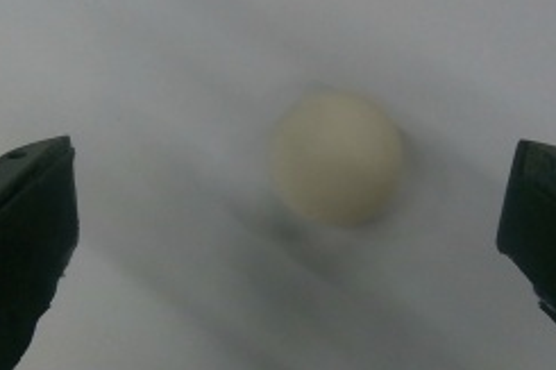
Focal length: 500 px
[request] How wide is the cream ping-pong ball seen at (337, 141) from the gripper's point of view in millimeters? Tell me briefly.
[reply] Close to 44 mm.
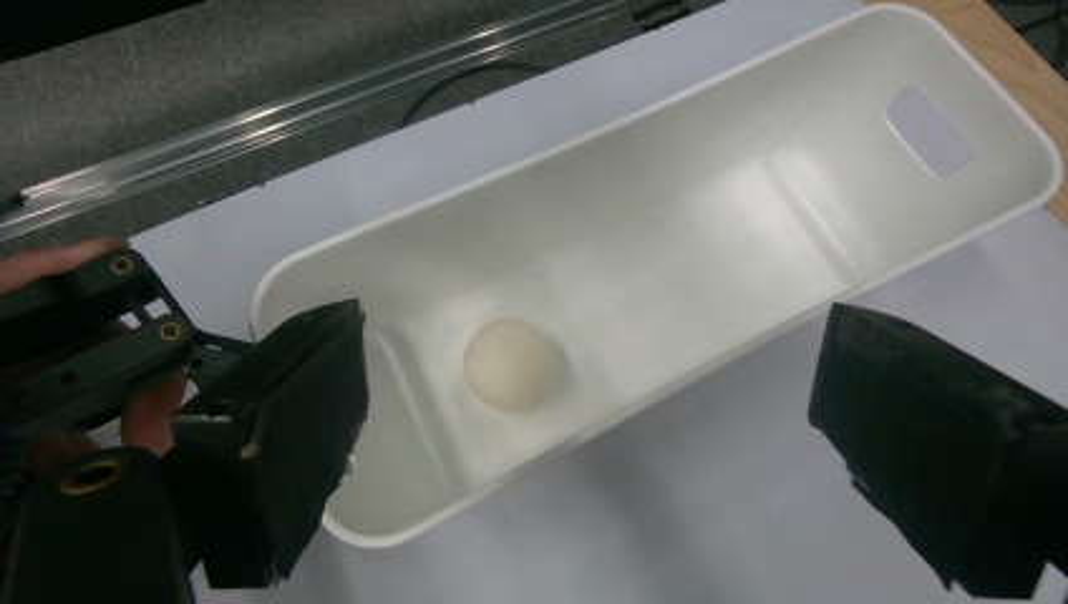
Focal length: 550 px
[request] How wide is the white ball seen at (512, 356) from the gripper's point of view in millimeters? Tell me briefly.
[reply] Close to 45 mm.
